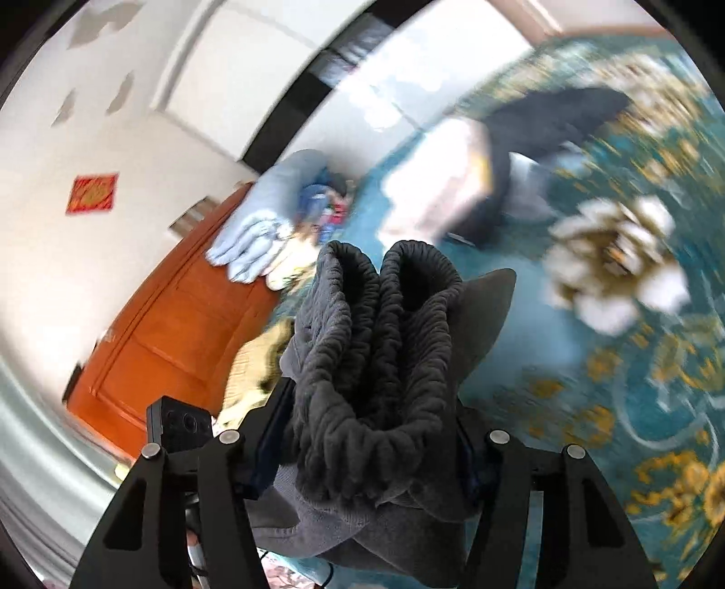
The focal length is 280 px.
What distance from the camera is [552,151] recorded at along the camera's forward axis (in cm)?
26.2

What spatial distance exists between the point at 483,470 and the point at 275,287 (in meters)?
1.400

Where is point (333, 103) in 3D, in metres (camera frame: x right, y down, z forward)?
(-0.189, -1.378, 1.458)

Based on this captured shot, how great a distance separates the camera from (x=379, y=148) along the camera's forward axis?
1.661 meters

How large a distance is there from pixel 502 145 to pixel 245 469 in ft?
1.391

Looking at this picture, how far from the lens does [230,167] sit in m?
1.785

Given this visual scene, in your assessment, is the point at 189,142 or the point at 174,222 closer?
the point at 174,222

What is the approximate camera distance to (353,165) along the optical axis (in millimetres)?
1781

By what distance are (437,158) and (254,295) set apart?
1173 mm

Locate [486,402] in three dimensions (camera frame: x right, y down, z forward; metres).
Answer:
(0.110, 0.080, 0.219)

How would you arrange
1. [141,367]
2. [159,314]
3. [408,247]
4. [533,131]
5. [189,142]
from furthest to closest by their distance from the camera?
[189,142] > [159,314] > [141,367] > [533,131] > [408,247]

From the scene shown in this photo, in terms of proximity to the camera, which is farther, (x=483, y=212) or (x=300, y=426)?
(x=483, y=212)

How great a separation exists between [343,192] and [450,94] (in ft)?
3.202

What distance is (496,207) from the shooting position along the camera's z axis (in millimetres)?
305

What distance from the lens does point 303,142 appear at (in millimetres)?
1692

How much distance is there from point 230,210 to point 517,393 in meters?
1.729

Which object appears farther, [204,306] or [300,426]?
[204,306]

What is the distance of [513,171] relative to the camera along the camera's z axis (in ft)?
0.931

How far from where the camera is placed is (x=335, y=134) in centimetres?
162.8

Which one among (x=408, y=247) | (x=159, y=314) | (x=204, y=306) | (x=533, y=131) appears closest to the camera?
(x=408, y=247)

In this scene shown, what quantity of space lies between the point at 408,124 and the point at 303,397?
6.317 ft

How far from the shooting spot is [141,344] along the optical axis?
0.842 metres

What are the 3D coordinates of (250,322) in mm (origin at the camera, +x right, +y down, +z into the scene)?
(-515, 52, 1221)
